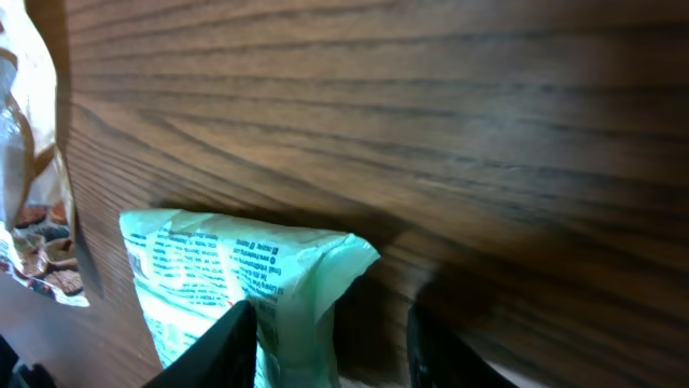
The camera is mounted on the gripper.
The teal packet @ <211, 260> sits 4.3 cm from the gripper's fingertips.
The distance separating the brown snack pouch @ <37, 204> from the fingertips is 20.3 cm.
